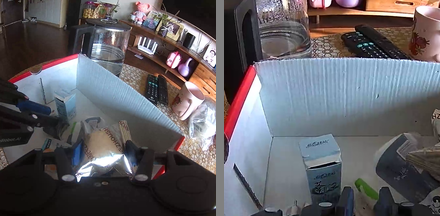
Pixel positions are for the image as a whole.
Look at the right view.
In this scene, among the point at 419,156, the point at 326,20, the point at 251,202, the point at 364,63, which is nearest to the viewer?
the point at 419,156

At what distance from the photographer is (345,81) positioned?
249 millimetres

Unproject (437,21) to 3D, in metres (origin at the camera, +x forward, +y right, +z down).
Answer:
(0.372, 0.174, -0.154)

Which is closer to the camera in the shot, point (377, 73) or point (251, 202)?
point (251, 202)

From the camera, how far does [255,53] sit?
0.26 metres

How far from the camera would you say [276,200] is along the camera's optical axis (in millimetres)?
239

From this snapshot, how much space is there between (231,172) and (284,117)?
116mm

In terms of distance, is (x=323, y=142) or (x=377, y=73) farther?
(x=377, y=73)

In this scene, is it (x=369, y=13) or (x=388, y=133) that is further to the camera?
(x=369, y=13)

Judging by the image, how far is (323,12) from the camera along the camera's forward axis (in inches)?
59.69

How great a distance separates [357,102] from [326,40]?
27.5cm

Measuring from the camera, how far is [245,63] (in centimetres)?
22.7

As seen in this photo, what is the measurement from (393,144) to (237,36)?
0.17 m

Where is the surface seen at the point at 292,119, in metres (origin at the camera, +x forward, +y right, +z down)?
(0.283, -0.047, 0.013)

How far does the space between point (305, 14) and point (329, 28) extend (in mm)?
1403

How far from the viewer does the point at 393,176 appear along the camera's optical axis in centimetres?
20.9

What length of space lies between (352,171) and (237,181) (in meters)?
0.13

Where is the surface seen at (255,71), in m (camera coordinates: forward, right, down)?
(0.236, -0.077, -0.038)

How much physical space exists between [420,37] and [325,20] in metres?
1.38

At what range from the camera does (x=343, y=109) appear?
27.2 centimetres

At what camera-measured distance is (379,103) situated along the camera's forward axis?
0.870ft

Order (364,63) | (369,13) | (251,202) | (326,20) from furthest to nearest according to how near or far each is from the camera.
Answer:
(326,20) > (369,13) > (364,63) > (251,202)

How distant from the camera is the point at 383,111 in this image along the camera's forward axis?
27.2 centimetres
